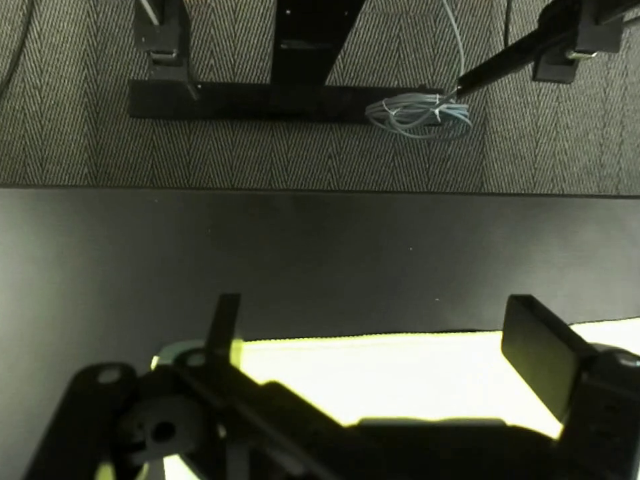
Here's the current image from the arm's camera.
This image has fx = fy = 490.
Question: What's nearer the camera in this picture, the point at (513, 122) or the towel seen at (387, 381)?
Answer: towel seen at (387, 381)

